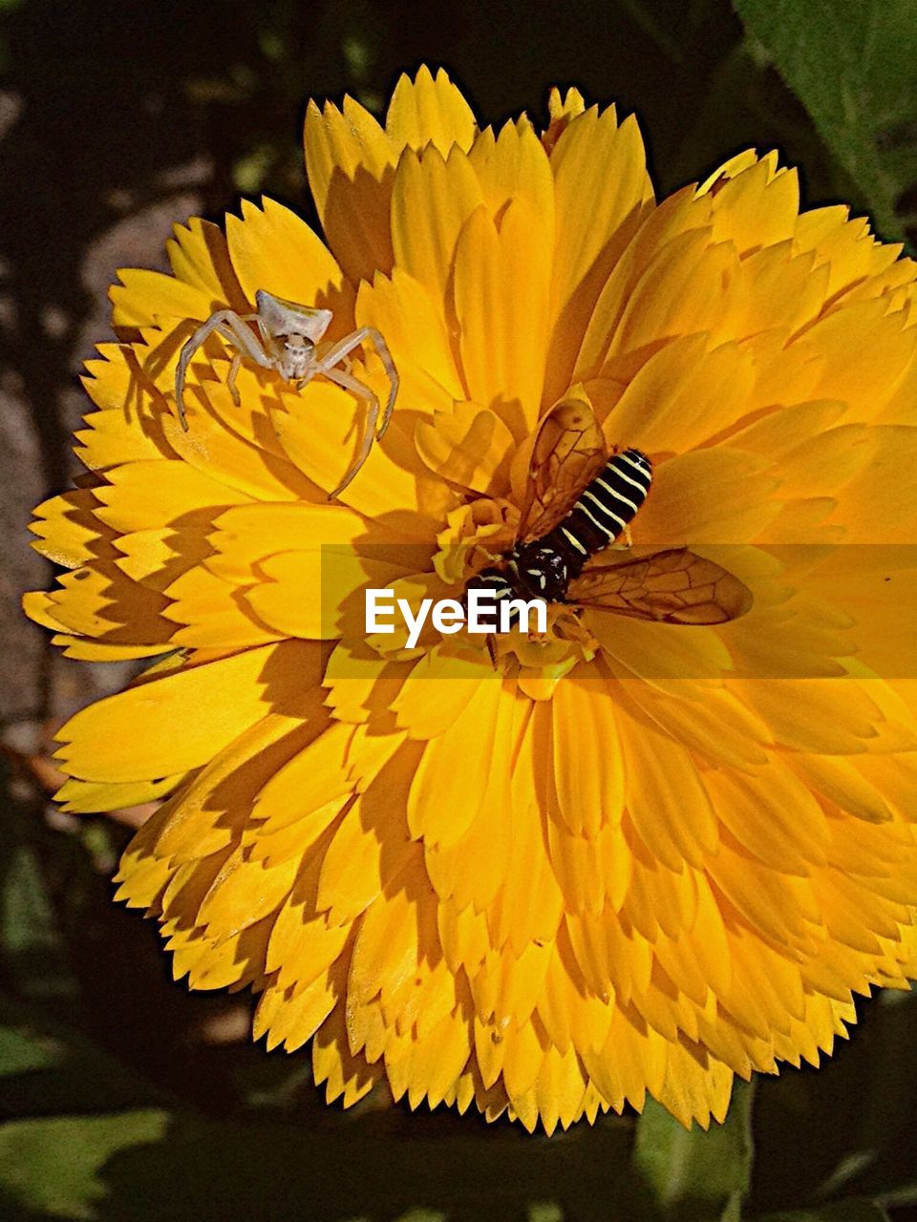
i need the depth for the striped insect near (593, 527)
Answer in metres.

The depth of the striped insect near (593, 527) is 0.112 metres.

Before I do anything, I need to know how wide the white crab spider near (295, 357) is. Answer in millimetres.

The white crab spider near (295, 357) is approximately 12 millimetres in width.

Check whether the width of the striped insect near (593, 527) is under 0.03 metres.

Yes.

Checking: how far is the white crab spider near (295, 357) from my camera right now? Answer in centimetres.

Measured from the camera, the white crab spider near (295, 357) is 10.5 centimetres away.

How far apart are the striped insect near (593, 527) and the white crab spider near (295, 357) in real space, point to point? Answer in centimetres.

The real-world distance between the striped insect near (593, 527) and the white crab spider near (295, 357) is approximately 2.2 centimetres.

